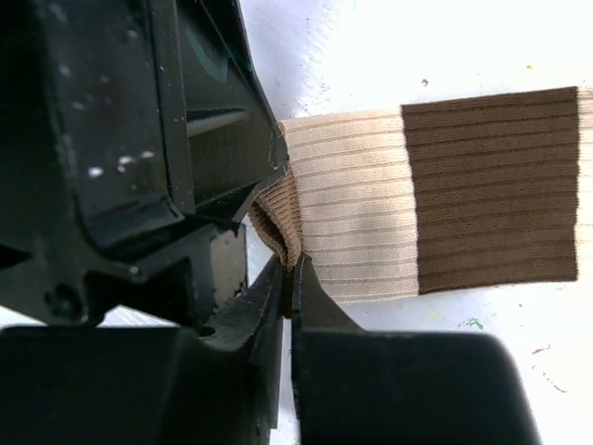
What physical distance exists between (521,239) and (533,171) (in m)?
0.029

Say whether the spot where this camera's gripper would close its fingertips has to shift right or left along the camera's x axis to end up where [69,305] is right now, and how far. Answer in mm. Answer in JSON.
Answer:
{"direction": "left", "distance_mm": 28}

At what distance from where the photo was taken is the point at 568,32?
0.480 ft

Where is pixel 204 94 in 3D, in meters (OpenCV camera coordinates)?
(-0.023, -0.029, 0.083)

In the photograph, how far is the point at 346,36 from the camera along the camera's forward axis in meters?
0.148

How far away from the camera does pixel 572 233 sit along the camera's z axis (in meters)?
0.150

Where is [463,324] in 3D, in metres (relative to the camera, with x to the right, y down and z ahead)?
(0.068, 0.044, 0.154)

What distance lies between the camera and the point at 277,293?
4.06 inches

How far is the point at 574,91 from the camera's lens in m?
0.147

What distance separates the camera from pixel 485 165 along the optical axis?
148mm

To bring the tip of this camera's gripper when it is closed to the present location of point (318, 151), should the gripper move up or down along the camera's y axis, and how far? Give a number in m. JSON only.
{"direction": "up", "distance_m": 0.046}

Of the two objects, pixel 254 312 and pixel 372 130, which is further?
pixel 372 130

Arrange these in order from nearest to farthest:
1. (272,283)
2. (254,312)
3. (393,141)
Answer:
(254,312)
(272,283)
(393,141)

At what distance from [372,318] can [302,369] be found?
130 millimetres

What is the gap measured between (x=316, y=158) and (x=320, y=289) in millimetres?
62

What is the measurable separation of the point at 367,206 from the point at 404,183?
18 mm

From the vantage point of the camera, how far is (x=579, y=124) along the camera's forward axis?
148mm

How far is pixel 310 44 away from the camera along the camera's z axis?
14.8 cm

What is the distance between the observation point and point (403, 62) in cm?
14.8

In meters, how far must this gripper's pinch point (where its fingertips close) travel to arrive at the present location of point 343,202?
0.033

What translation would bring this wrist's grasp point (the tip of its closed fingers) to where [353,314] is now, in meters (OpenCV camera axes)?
(0.026, 0.021, 0.005)

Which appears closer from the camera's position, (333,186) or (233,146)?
(233,146)

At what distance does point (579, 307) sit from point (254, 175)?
14.7 centimetres

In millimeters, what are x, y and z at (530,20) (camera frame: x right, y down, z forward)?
(92, -81, 146)

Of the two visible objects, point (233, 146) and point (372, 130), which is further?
point (372, 130)

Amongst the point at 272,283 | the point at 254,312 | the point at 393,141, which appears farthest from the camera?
the point at 393,141

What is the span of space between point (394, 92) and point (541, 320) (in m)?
0.115
